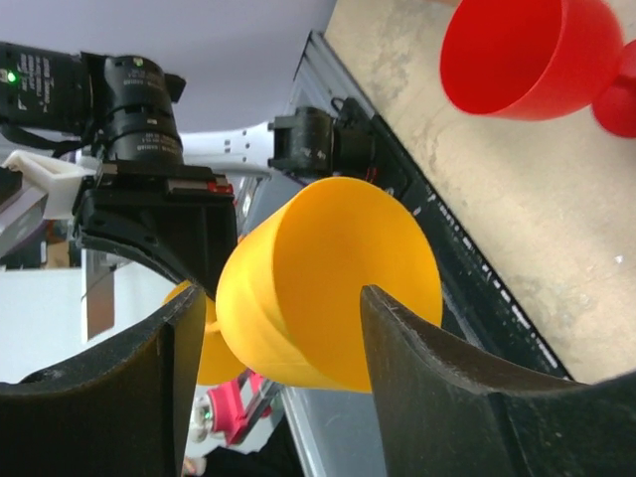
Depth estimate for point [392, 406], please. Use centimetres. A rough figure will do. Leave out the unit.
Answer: 11
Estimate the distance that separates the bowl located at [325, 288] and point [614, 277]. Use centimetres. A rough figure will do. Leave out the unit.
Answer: 31
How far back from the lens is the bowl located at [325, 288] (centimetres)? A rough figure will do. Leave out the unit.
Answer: 15
